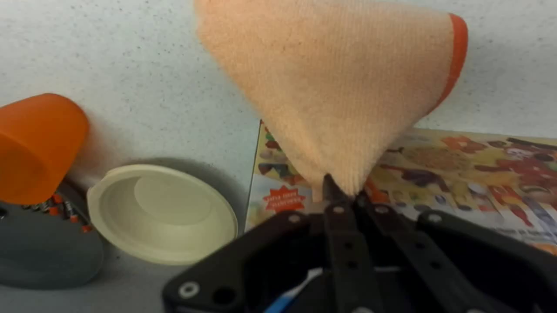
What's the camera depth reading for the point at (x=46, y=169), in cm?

24.3 cm

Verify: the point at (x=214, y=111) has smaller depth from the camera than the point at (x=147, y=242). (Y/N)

Y

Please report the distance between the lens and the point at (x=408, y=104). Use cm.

16.2 cm

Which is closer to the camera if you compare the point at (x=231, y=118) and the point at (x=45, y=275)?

the point at (x=231, y=118)

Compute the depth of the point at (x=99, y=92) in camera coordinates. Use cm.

28.9 cm

